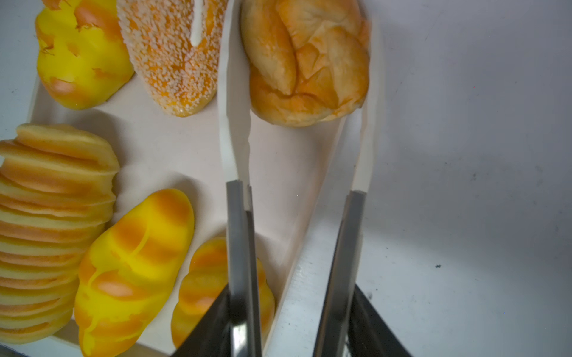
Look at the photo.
- Someone named the side of the speckled bun near (173, 56) that the knot roll near (307, 61) is on and got it wrong. Which side did they name, left or right?
A. left B. right
- A. left
- To pass between the speckled bun near (173, 56) and the knot roll near (307, 61) without going around either, which side of the speckled bun near (173, 56) should the fingers skim past, right or left?
A. right B. left
- A. right
